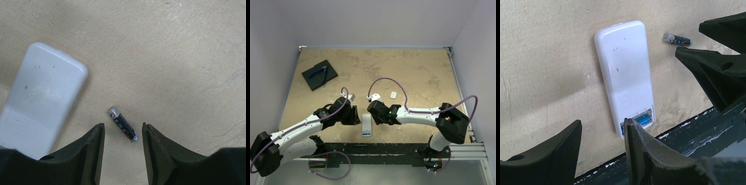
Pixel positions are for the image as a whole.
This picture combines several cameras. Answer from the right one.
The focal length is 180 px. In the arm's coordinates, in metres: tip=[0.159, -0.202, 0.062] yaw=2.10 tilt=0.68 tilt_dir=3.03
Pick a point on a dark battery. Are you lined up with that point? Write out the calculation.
Dark battery: at (677, 40)
Going straight down, the gripper lands at: (585, 100)
Offset right in the image: about 0.114 m
Offset up in the image: about 0.062 m
Image right, in the arm's axes = (cos(yaw), sin(yaw)) = (cos(2.10), sin(2.10)) = (-0.505, 0.863)
Image up, in the arm's axes = (-sin(yaw), cos(yaw)) = (-0.863, -0.505)
Move = offset right * image right + offset up * image up = 0.114 * (-0.505, 0.863) + 0.062 * (-0.863, -0.505) = (-0.111, 0.067) m
New position = tip + move = (0.159, -0.202) + (-0.111, 0.067) = (0.048, -0.135) m
Length of the move = sqrt((-0.111)^2 + 0.067^2) = 0.130 m
Lined up (within 0.02 m)? 0.130 >= 0.02, so no
